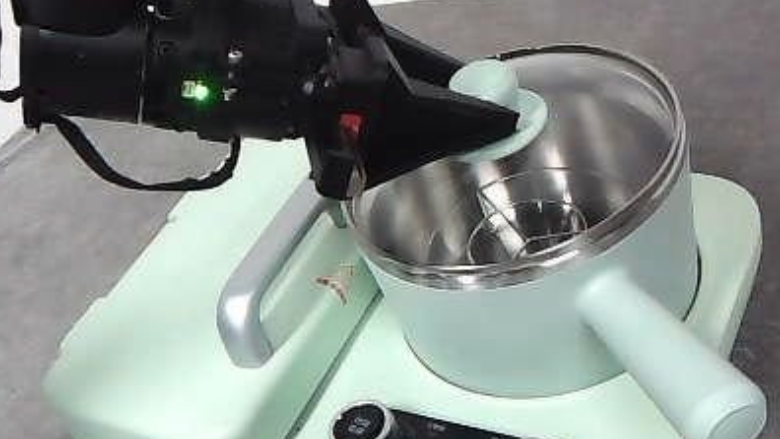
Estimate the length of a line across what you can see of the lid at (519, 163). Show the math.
Real span ≈ 15.1 cm
Edge pixels: (355, 227), (678, 102)
Span in the image = √((678 − 355)² + (227 − 102)²) = 346 px
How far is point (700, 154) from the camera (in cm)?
57.1
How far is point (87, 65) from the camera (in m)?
0.34
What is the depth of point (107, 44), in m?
0.33
